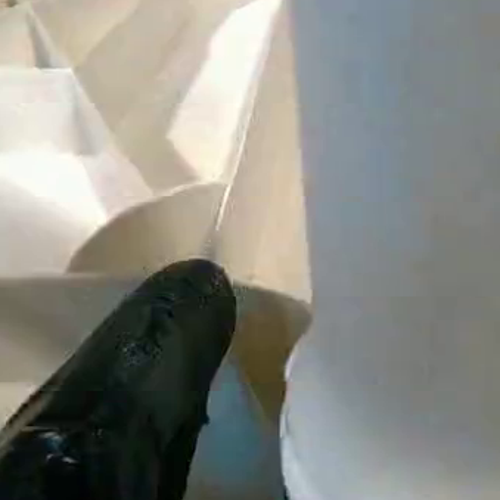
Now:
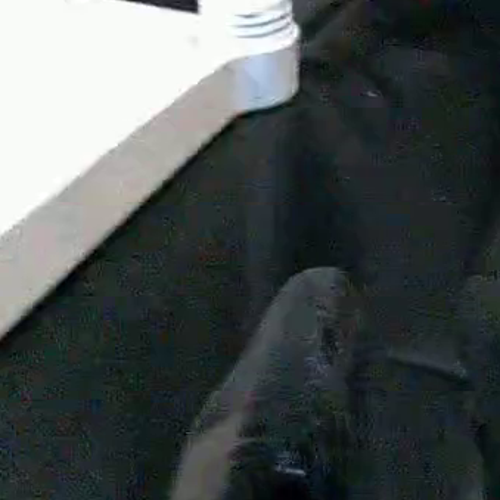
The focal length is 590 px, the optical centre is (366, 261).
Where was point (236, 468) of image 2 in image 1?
on the gripper
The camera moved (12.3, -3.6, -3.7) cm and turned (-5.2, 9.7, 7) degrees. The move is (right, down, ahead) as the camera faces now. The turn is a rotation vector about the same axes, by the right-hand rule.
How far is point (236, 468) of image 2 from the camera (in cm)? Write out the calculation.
In image 1: it moves with the camera, so can't triangulate
Depth ≈ 6.2 cm
